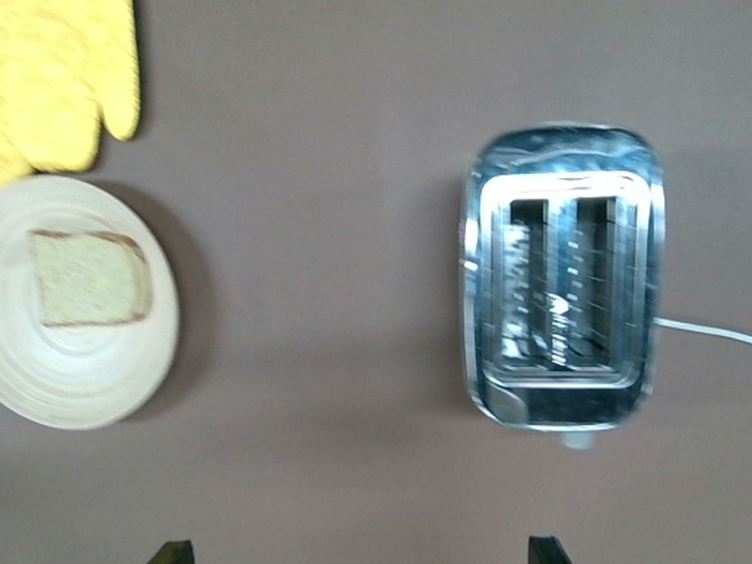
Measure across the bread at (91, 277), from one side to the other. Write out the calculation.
Actual span ~ 10.9 cm
Edge pixels: (90, 232), (93, 324)
Span in pixels = sqrt((93 - 90)**2 + (324 - 232)**2) = 92 px
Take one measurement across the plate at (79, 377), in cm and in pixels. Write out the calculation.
Actual span ~ 30.2 cm
Edge pixels: (11, 184), (109, 422)
Span in pixels = sqrt((109 - 11)**2 + (422 - 184)**2) = 257 px
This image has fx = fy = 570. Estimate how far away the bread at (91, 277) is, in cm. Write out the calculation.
Depth = focal length * actual span / span in pixels = 570 * 10.9 / 92 = 67.5 cm
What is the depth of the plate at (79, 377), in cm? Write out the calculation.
Depth = focal length * actual span / span in pixels = 570 * 30.2 / 257 = 67.0 cm
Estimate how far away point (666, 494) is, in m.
0.66
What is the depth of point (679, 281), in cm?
61.6
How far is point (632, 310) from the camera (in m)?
0.46
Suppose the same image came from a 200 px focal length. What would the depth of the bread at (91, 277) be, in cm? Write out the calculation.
Depth = focal length * actual span / span in pixels = 200 * 10.9 / 92 = 23.7 cm
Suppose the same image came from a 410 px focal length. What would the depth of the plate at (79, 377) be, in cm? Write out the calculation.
Depth = focal length * actual span / span in pixels = 410 * 30.2 / 257 = 48.2 cm
